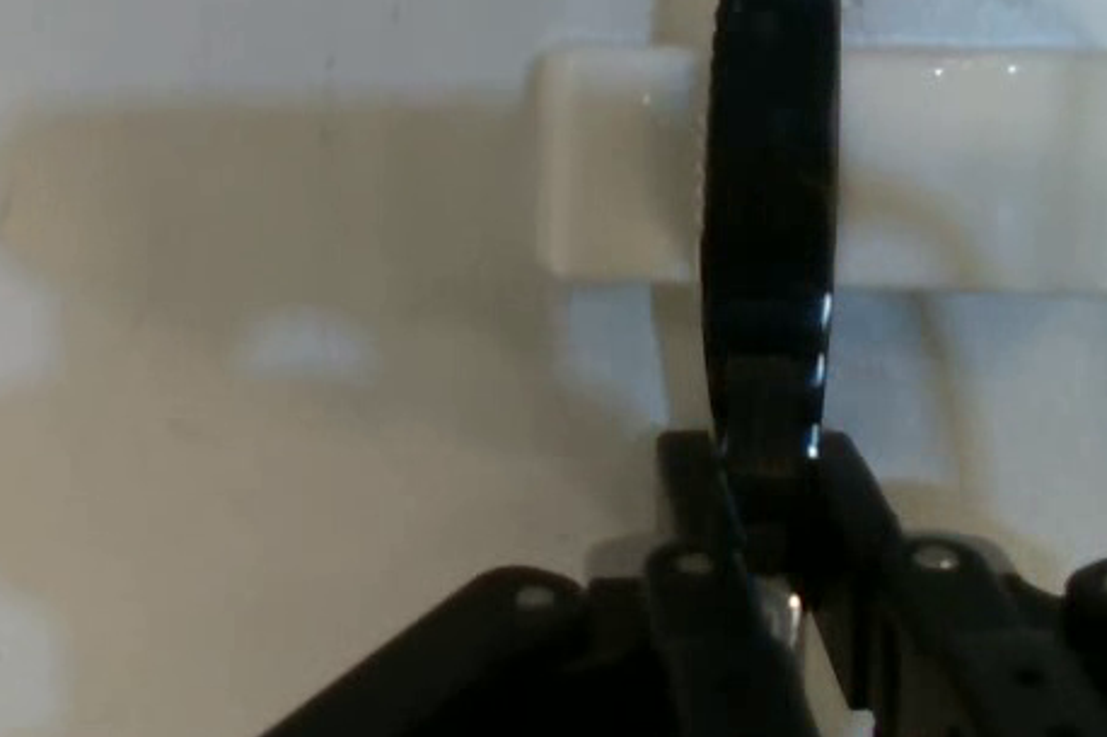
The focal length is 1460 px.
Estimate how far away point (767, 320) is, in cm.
16.8
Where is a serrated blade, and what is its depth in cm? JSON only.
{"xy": [772, 117], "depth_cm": 16.2}
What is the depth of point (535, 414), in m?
0.21
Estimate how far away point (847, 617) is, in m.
0.15
